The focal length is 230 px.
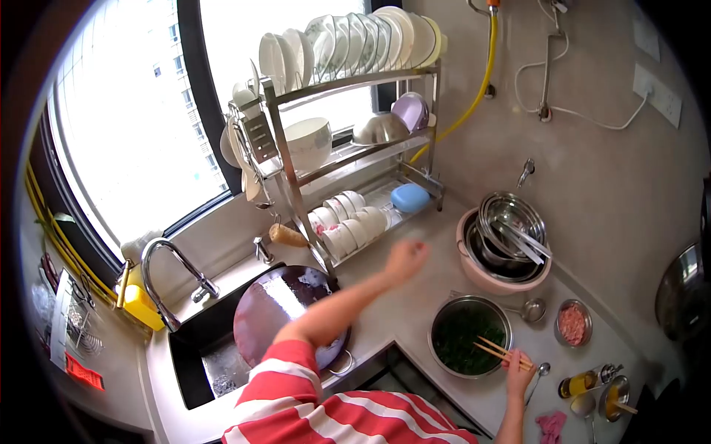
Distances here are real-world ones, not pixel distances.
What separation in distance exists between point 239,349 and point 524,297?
2.925 ft

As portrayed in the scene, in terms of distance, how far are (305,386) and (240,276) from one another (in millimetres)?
658

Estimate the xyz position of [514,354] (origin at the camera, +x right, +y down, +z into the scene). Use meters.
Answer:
(0.313, 0.264, 0.362)

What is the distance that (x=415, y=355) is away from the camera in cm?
53.7

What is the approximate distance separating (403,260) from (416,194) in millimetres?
459

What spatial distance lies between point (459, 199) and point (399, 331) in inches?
21.75

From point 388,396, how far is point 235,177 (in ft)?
2.332

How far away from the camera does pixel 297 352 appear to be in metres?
0.270

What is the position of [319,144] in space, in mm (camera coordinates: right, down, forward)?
(-119, -213, 519)

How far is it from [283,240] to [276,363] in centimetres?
49.9

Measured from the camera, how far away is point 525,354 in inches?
13.60

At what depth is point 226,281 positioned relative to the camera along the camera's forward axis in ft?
2.384

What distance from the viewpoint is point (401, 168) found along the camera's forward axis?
1006mm

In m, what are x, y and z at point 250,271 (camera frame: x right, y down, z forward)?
(-0.439, 0.148, 0.760)

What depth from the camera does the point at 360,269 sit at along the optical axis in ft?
2.483

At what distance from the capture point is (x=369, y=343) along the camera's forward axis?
22.37 inches

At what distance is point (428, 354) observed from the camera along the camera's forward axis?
0.534 m

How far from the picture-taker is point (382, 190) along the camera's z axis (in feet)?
3.261
